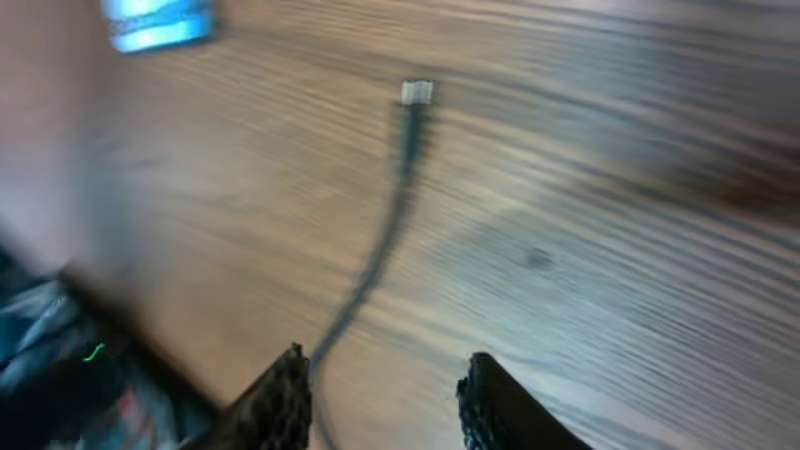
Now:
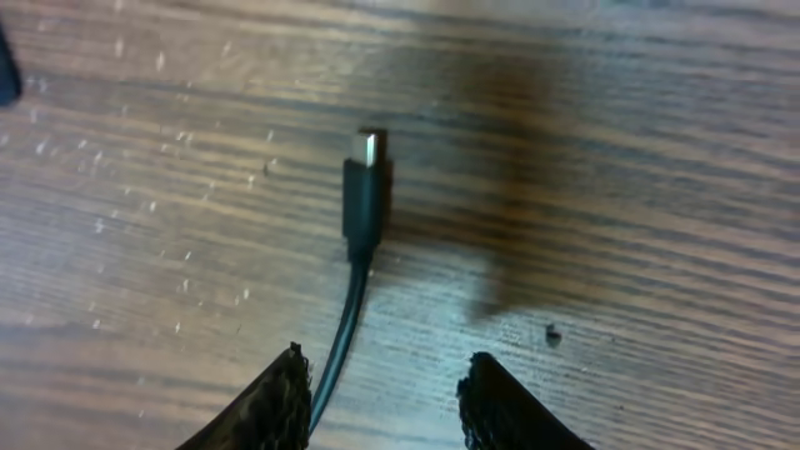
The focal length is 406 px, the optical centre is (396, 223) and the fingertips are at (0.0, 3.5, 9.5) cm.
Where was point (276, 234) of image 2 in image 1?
[356, 150]
